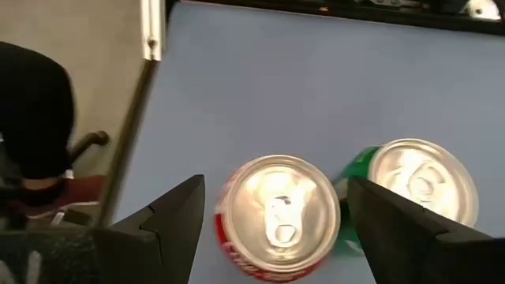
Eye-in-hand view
To point straight at the red Coca-Cola can, the robot's hand shifts in its camera picture down.
